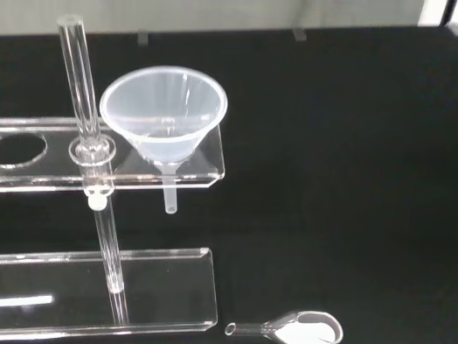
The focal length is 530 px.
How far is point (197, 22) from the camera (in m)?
1.16
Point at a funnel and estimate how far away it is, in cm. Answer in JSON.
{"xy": [164, 108], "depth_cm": 42.1}
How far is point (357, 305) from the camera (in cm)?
53.0
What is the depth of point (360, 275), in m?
0.56
